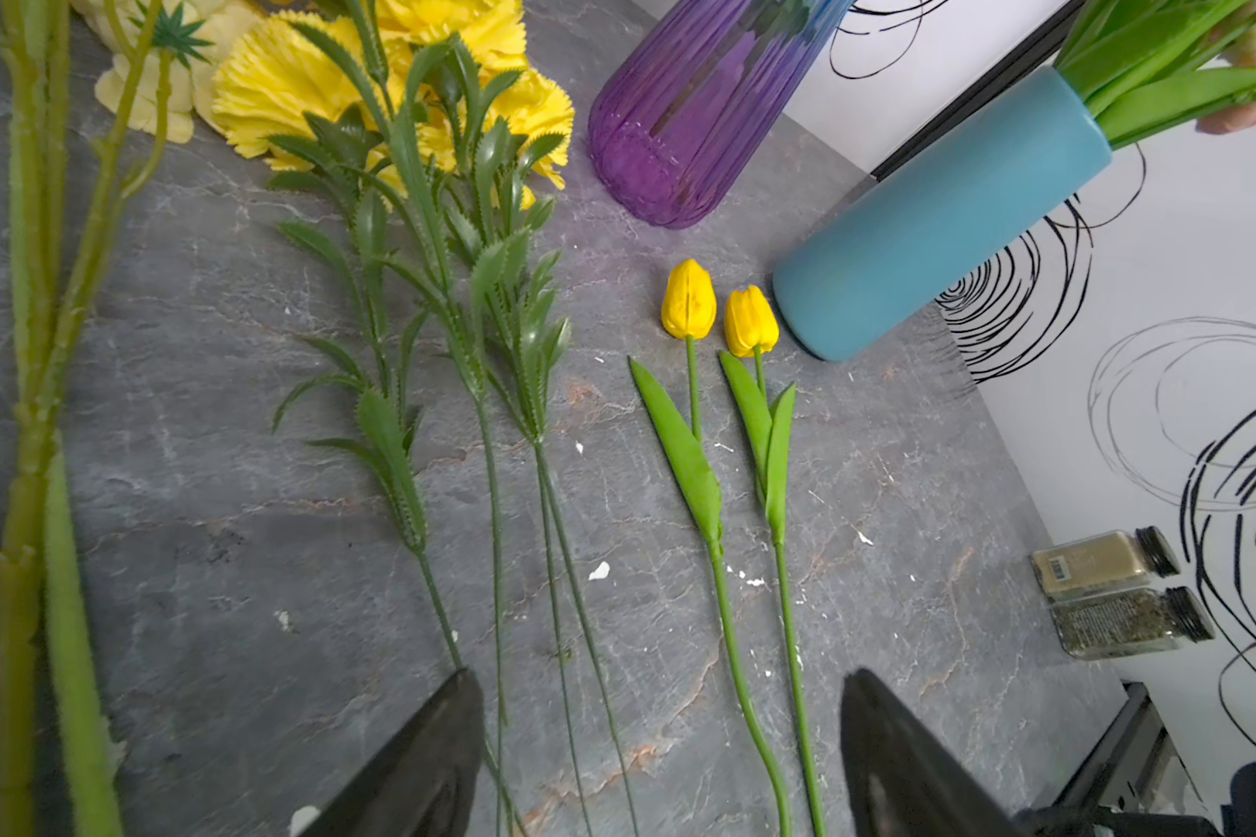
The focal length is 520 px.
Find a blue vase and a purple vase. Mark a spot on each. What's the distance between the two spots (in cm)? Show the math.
Blue vase: pixel (961, 200), depth ≈ 33.5 cm
Purple vase: pixel (688, 106), depth ≈ 31.0 cm
Gap across the image ≈ 18.3 cm
Depth gap = 33.5 − 31.0 = 2.5 cm
Total distance = √(gap across the image² + depth gap²) = √(18.3² + 2.5²) = 18.5 cm
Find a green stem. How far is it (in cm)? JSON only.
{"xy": [718, 564], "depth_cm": 26.0}
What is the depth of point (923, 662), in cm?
34.8
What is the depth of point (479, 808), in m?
0.16
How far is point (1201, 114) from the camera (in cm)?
28.3
